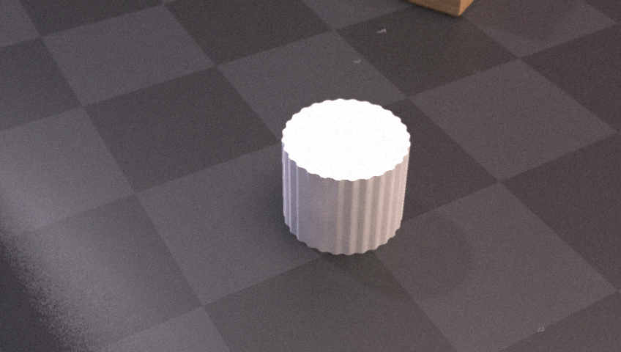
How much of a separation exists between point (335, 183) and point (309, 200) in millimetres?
11

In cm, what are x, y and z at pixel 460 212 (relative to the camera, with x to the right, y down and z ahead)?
(4.3, 1.0, 24.0)

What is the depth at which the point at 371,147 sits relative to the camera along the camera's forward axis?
0.219 m

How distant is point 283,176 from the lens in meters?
0.228

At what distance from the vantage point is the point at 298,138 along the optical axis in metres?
0.221

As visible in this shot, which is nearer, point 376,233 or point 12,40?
point 376,233

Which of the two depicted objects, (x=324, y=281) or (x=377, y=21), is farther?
(x=377, y=21)

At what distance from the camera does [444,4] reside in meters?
0.317

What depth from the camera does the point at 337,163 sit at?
0.214 meters

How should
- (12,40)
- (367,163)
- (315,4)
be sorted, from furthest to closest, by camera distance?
(315,4), (12,40), (367,163)

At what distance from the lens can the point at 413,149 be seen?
260mm

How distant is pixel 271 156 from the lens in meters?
0.257

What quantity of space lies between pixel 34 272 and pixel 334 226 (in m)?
0.080

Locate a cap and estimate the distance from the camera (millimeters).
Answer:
(344, 175), 210 millimeters

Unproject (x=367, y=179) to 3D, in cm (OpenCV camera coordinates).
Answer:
(1.4, 0.1, 21.0)

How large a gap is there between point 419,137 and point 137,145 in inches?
3.47

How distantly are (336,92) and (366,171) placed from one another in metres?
0.076

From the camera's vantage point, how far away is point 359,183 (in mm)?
211
